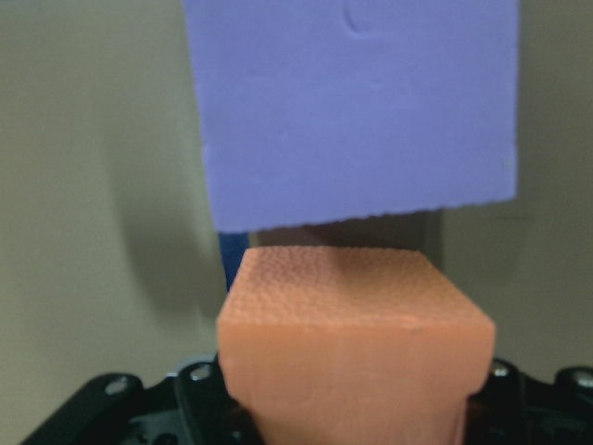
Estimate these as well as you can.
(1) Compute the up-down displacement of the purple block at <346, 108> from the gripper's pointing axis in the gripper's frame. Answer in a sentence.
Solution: You need 7.4cm up.
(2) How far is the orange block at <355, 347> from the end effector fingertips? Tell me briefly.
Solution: 6.4cm, roughly.
